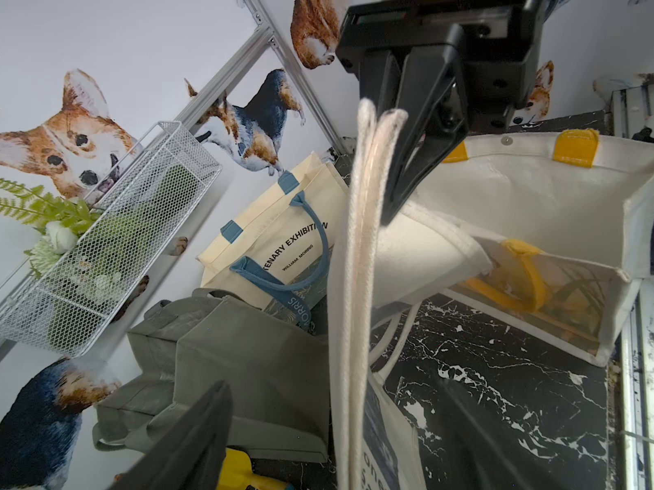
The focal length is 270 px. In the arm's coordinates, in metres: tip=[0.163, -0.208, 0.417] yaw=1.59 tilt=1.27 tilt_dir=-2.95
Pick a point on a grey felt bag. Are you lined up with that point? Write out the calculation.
Grey felt bag: at (202, 339)
Going straight down, the gripper lands at: (491, 481)
Error right in the picture ≈ -0.283 m
Error up in the picture ≈ 0.135 m
Picture right, in the arm's axes = (cos(yaw), sin(yaw)) = (cos(1.59), sin(1.59)) = (-0.019, 1.000)
Picture up, in the arm's axes = (-sin(yaw), cos(yaw)) = (-1.000, -0.019)
Move = error right * picture right + error up * picture up = -0.283 * (-0.019, 1.000) + 0.135 * (-1.000, -0.019) = (-0.130, -0.286) m
Target = tip + move = (0.163, -0.208) + (-0.130, -0.286) = (0.033, -0.494) m
Length of the move = sqrt((-0.130)^2 + (-0.286)^2) = 0.314 m
Lined up (within 0.02 m)? 0.314 >= 0.02, so no
